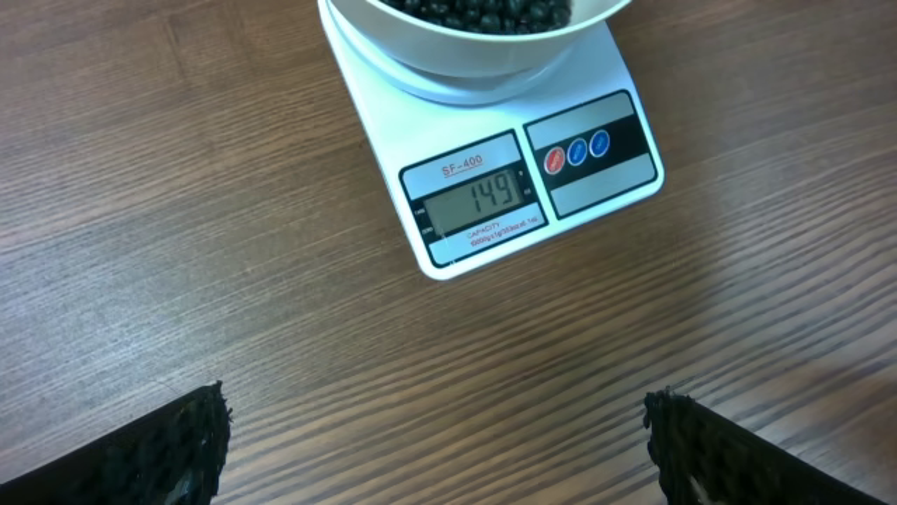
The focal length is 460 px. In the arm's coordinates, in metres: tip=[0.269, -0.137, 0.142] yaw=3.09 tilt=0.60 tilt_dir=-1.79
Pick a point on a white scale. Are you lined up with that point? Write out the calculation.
White scale: at (519, 155)
Going straight down, the gripper lands at: (415, 353)
Gap right in the image ≈ 0.053 m
Gap up in the image ≈ 0.106 m
Image right, in the arm's axes = (cos(yaw), sin(yaw)) = (cos(3.09), sin(3.09)) = (-0.999, 0.052)
Image up, in the arm's axes = (-sin(yaw), cos(yaw)) = (-0.052, -0.999)
Move = gap right * image right + gap up * image up = 0.053 * (-0.999, 0.052) + 0.106 * (-0.052, -0.999) = (-0.058, -0.103) m
Target = tip + move = (0.269, -0.137) + (-0.058, -0.103) = (0.211, -0.240) m
Length of the move = sqrt((-0.058)^2 + (-0.103)^2) = 0.118 m
Lined up (within 0.02 m)? 0.118 >= 0.02, so no
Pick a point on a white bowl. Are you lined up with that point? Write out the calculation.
White bowl: at (443, 51)
Going straight down, the gripper lands at: (415, 353)
Gap right in the image ≈ 0.005 m
Gap up in the image ≈ 0.120 m
Image right, in the arm's axes = (cos(yaw), sin(yaw)) = (cos(3.09), sin(3.09)) = (-0.999, 0.052)
Image up, in the arm's axes = (-sin(yaw), cos(yaw)) = (-0.052, -0.999)
Move = gap right * image right + gap up * image up = 0.005 * (-0.999, 0.052) + 0.120 * (-0.052, -0.999) = (-0.011, -0.120) m
Target = tip + move = (0.269, -0.137) + (-0.011, -0.120) = (0.258, -0.257) m
Length of the move = sqrt((-0.011)^2 + (-0.120)^2) = 0.121 m
Lined up (within 0.02 m)? 0.121 >= 0.02, so no
